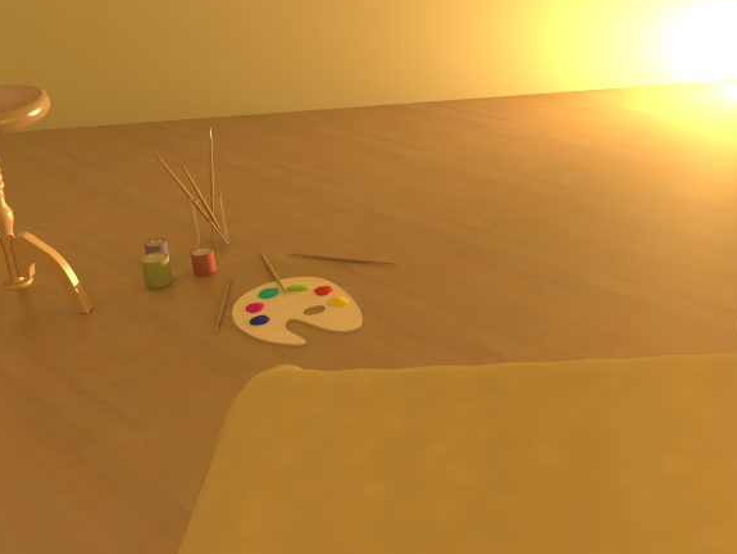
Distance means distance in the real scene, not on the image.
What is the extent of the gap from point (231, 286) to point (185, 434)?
700 mm

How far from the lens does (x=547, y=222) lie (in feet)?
10.2

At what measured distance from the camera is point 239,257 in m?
3.10

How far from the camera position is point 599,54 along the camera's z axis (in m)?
4.18

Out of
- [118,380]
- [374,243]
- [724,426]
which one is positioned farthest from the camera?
[374,243]

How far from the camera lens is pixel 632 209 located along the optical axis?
3130mm

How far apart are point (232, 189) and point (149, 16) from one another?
1.03 metres

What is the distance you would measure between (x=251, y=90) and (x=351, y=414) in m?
3.04

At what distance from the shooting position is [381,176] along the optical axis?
359 centimetres

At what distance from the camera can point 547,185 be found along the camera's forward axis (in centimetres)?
337

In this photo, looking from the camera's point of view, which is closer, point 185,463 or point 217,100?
point 185,463

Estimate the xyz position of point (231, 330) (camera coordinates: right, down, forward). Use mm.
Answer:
(-325, 126, 2697)

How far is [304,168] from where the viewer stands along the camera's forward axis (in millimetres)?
3731

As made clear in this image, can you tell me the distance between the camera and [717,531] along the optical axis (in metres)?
1.19

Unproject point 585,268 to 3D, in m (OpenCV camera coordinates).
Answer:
(0.54, -0.02, 2.81)

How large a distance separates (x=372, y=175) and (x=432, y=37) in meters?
0.85

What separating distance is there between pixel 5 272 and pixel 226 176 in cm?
105

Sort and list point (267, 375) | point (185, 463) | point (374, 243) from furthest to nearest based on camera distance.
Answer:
point (374, 243), point (185, 463), point (267, 375)

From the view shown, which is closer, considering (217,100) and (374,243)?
(374,243)

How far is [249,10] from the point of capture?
4221 millimetres

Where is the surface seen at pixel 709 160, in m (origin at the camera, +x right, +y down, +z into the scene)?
(1.03, -0.35, 3.42)

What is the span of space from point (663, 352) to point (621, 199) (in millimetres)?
896

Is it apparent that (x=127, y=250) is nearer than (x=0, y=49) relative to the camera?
Yes
